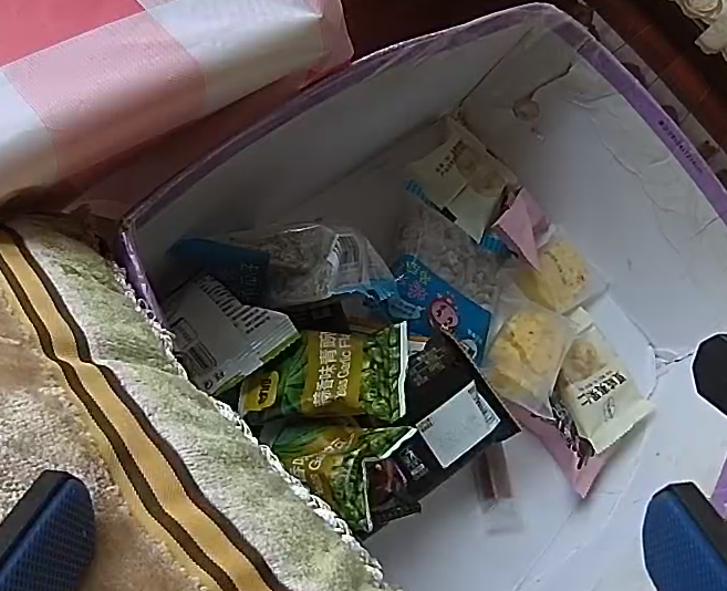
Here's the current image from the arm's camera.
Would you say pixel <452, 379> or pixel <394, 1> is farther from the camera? pixel <394, 1>
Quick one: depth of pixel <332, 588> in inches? 4.9
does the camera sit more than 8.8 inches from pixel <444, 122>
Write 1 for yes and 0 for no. 1
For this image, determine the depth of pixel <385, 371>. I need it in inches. 11.1
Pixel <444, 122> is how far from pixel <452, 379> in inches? 7.5
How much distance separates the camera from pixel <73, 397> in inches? 5.0
